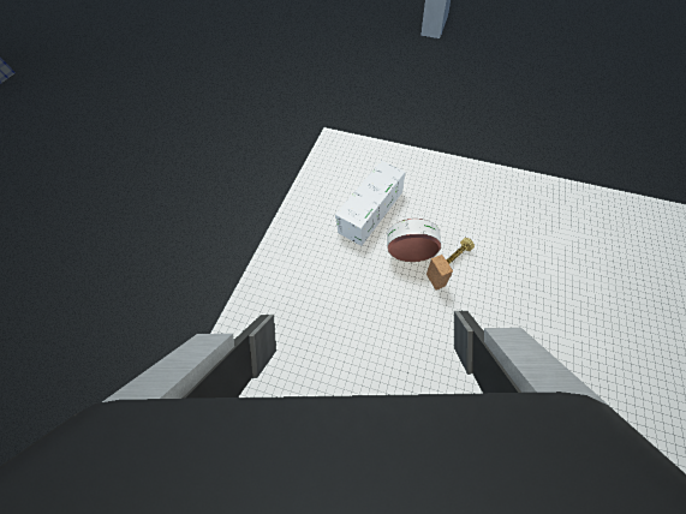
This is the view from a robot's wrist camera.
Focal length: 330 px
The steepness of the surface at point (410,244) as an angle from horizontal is 89 degrees.
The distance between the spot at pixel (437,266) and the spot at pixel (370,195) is 166 mm.
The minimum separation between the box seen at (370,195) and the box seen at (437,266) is 118 mm.
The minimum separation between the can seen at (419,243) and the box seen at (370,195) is 36 mm.
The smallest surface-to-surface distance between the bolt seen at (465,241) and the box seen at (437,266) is 11 mm.
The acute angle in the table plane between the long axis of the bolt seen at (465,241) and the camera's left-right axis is 39 degrees.
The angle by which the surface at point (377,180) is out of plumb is 90 degrees.
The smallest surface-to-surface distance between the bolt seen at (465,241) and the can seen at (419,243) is 17 mm.
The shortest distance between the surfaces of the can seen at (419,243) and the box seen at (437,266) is 13 mm.
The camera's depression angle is 61 degrees.
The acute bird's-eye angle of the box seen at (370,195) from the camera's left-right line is 55 degrees.
